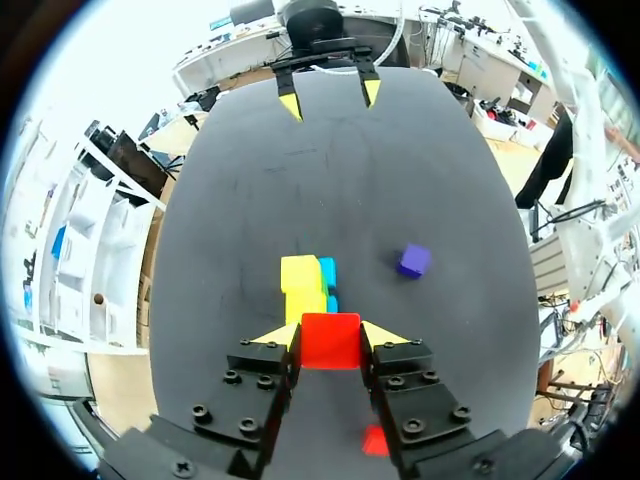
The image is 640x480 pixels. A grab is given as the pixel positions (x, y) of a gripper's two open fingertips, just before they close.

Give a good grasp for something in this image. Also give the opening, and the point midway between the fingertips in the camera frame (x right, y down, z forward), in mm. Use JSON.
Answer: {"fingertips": [[392, 255], [428, 271]], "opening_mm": 52, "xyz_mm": [102, 24, 251]}

